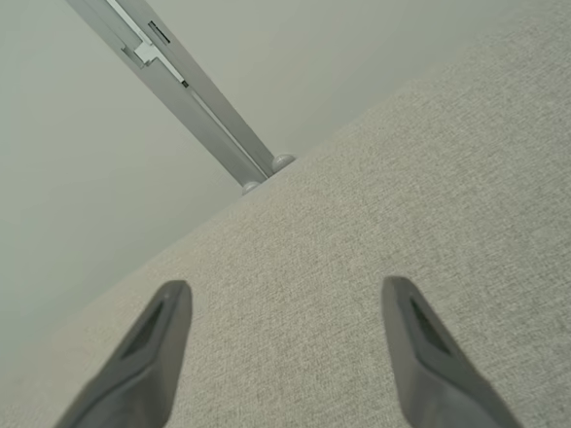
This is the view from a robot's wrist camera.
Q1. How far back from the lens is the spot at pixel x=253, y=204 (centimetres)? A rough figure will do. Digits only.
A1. 41

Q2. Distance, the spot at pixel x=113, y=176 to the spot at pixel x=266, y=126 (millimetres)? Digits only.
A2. 253

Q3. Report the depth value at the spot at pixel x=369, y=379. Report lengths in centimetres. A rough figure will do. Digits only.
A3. 20

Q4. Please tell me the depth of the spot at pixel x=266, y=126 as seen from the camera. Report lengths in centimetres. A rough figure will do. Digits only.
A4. 74

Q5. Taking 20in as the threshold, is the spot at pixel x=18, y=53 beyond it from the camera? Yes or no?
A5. yes

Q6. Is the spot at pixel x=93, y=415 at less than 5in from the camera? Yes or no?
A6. yes

